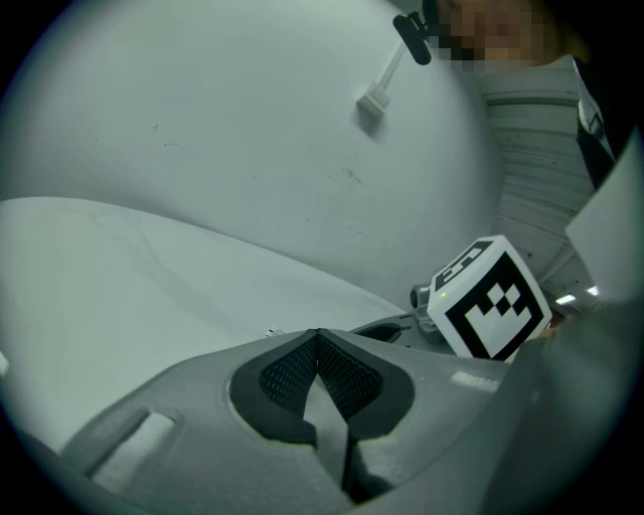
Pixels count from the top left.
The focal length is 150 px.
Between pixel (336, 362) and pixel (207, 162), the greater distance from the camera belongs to pixel (207, 162).
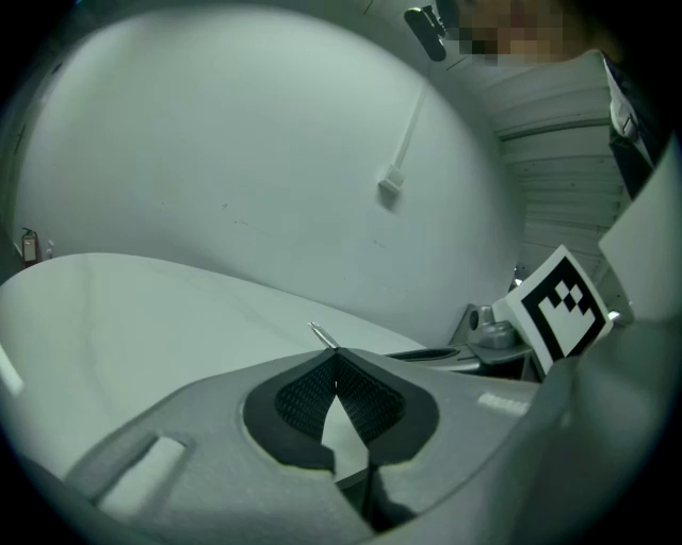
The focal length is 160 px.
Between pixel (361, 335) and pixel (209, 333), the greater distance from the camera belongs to pixel (361, 335).
